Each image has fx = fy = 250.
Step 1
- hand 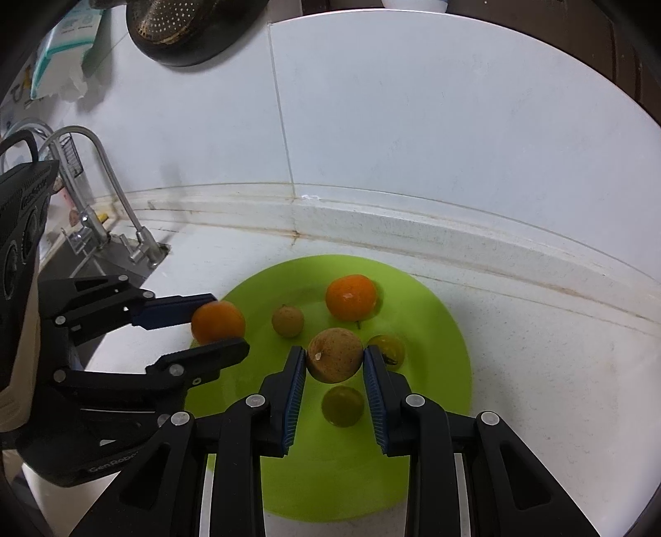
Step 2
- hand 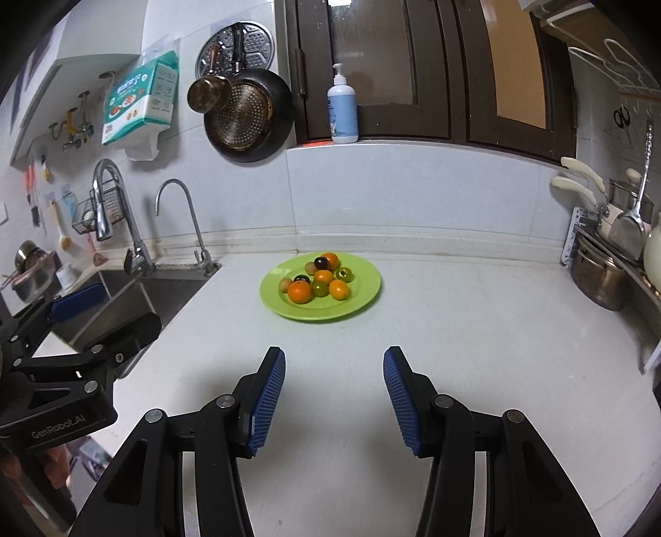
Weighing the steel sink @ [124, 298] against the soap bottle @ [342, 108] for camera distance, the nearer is the soap bottle.
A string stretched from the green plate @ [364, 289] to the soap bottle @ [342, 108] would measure 0.369m.
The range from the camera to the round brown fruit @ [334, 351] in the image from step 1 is 0.111m.
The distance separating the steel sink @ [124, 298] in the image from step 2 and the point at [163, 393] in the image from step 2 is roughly 0.464m.
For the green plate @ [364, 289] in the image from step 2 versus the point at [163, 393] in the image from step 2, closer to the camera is the point at [163, 393] in the image from step 2.
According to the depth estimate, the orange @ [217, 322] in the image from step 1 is 0.139m from the camera.
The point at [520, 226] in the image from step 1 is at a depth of 0.202m.
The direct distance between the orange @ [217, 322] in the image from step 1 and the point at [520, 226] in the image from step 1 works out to 0.277m.
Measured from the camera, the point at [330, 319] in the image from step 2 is 0.396m away.
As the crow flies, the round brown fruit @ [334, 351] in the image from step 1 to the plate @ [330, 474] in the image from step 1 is 0.090m.
